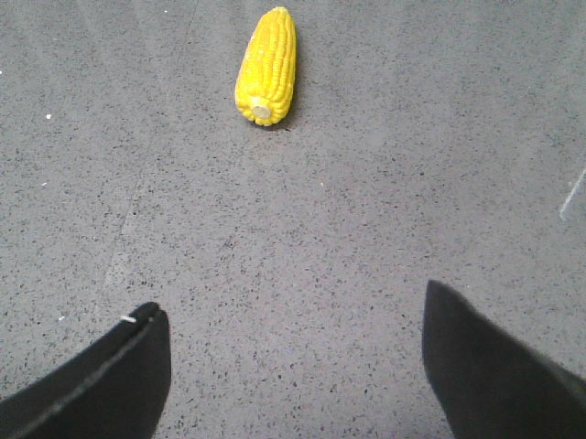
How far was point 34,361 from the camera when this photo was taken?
0.941 ft

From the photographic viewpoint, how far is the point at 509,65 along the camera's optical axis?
0.47 m

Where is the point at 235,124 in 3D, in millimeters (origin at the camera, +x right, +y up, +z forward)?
(-51, 79, 424)

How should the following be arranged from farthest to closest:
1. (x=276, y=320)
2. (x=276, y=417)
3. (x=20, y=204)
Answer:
(x=20, y=204), (x=276, y=320), (x=276, y=417)

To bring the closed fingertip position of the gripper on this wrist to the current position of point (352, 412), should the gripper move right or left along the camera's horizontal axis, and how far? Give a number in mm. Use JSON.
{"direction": "right", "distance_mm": 33}

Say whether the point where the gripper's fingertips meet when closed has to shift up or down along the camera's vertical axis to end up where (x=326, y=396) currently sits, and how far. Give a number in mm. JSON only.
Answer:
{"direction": "down", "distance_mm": 79}

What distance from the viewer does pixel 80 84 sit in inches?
18.53

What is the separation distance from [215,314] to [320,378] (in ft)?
0.26

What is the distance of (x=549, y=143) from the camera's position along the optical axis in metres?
0.39

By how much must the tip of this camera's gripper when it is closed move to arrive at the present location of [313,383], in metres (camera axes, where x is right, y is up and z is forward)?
(0.011, -0.073, 0.155)

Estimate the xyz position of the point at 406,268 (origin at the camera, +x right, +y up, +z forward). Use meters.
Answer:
(0.082, -0.042, 0.320)

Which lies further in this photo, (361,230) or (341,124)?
(341,124)

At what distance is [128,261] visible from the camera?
0.33 m

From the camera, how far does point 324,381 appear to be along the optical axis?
0.894 ft

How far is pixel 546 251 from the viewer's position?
324 mm

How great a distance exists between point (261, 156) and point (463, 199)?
0.561 ft

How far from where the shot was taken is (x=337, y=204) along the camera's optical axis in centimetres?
35.9

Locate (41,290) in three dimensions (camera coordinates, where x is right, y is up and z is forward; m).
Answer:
(-0.174, -0.057, 0.318)

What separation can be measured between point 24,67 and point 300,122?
31.6cm

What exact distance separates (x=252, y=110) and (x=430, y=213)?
174 mm

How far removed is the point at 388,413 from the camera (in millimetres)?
260

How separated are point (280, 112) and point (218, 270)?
0.513ft

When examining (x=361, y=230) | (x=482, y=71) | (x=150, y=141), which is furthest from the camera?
(x=482, y=71)

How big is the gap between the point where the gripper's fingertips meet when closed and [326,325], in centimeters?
18.5

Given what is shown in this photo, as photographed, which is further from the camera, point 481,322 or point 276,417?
point 276,417

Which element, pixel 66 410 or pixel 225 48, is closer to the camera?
pixel 66 410

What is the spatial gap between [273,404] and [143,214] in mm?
179
